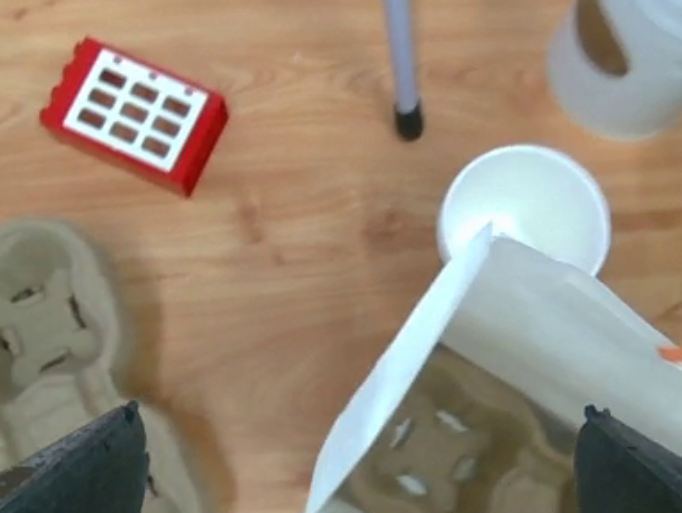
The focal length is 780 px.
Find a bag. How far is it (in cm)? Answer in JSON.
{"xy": [440, 503], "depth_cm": 47.6}
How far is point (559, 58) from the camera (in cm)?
49.8
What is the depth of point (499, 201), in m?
0.423
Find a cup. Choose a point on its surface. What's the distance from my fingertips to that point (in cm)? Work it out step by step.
Where the fingertips would meet: pixel (360, 423), depth ~ 14.9 cm
Cup: pixel (523, 190), depth ~ 42.2 cm
Ahead = object depth - fingertip depth = 42.2 - 14.9 = 27.3 cm
Right of the fingertips ~ 8.7 cm
Down from the fingertips ~ -9.5 cm
Total distance = sqrt(ahead**2 + right**2 + down**2) = sqrt(27.3**2 + 8.7**2 + (-9.5)**2) = 30.2 cm
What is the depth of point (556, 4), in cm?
53.6
